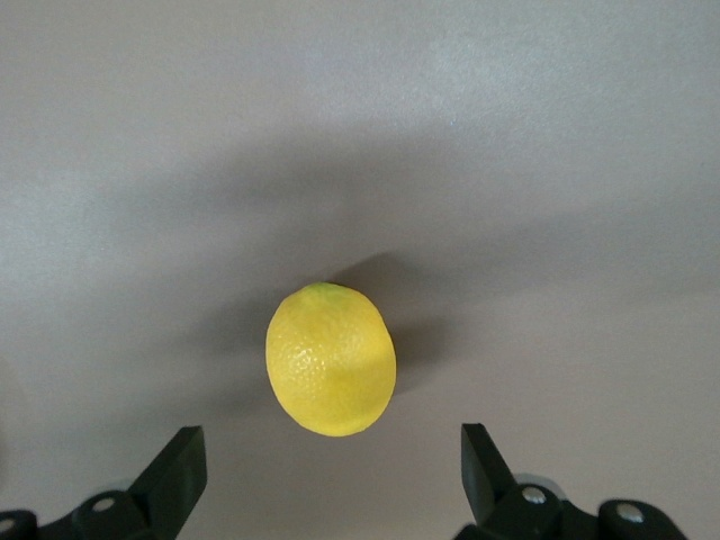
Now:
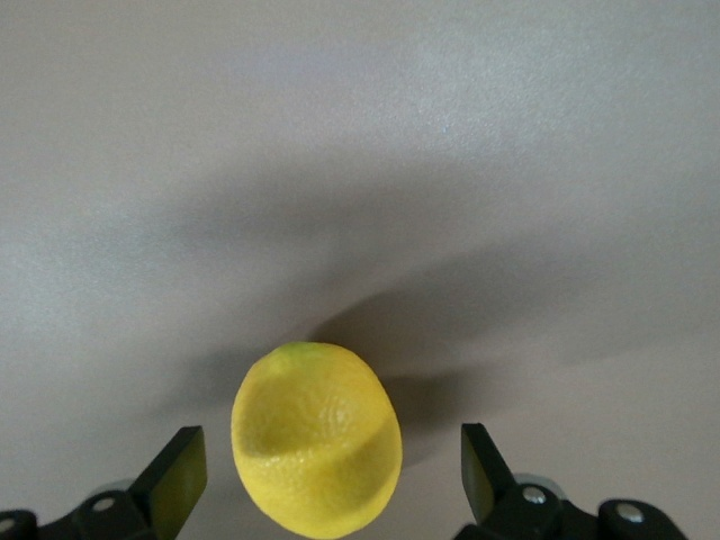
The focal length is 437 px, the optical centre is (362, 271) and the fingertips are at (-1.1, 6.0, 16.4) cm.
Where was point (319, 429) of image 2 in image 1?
[338, 346]
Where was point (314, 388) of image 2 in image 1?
[335, 317]
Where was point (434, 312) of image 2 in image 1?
[431, 269]
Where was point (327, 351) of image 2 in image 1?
[346, 291]
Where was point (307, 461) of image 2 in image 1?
[328, 369]
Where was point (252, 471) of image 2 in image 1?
[283, 377]
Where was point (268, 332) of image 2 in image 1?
[293, 276]
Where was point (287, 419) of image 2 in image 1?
[313, 338]
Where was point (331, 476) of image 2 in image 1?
[345, 381]
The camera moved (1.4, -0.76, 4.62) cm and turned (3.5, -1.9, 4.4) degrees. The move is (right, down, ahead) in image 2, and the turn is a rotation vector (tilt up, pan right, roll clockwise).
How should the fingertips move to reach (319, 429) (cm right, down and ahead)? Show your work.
Same point in image 1: (338, 346)
Lens distortion: small
With the camera's turn undone = (338, 346) rotated by (-3.5, 1.9, -4.4) degrees = (359, 375)
Shift in y = 375 - 429 = -54 px
Pixels from centre = 375 - 271 = 104 px
Depth = (focal length · move down - pixels from centre · move ahead) / shift = (437 · (-0.76) - 104 · 4.62) / (-54) = (-332.12 - 480.48) / (-54) = -812.6 / (-54) = 15.0 cm
Right of the camera = (x - centre x) · depth / focal length = (319 - 362) · 15.0 / 437 = -1.5 cm
Down from the camera = (y - centre y) · depth / focal length = (429 - 271) · 15.0 / 437 = 5.4 cm
Offset = (right, down, depth) - fingertips = (-1.5, 5.4, 15.0) - (-1.1, 6.0, 16.4) = (-0.4, -0.6, -1.4) cm
Would the fingertips close on that exact spot? yes
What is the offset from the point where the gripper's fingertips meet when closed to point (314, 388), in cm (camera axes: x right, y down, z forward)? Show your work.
Same point in image 1: (335, 317)
Lens distortion: small
With the camera's turn undone = (335, 317) rotated by (-3.5, 1.9, -4.4) degrees = (354, 345)
Shift in y = 345 - 388 = -43 px
Pixels from centre = 345 - 271 = 74 px
Depth = (focal length · move down - pixels from centre · move ahead) / shift = (437 · (-0.76) - 74 · 4.62) / (-43) = (-332.12 - 341.88) / (-43) = -674 / (-43) = 15.7 cm
Right of the camera = (x - centre x) · depth / focal length = (314 - 362) · 15.7 / 437 = -1.7 cm
Down from the camera = (y - centre y) · depth / focal length = (388 - 271) · 15.7 / 437 = 4.2 cm
Offset = (right, down, depth) - fingertips = (-1.7, 4.2, 15.7) - (-1.1, 6.0, 16.4) = (-0.6, -1.8, -0.7) cm
Would the fingertips close on that exact spot? no
